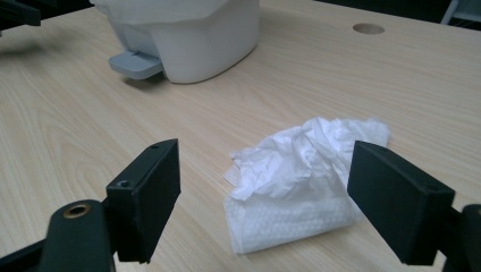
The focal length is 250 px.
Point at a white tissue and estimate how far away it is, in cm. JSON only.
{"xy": [287, 203], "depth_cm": 15.8}
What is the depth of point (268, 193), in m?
0.16
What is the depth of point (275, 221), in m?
0.16
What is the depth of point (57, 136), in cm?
25.0
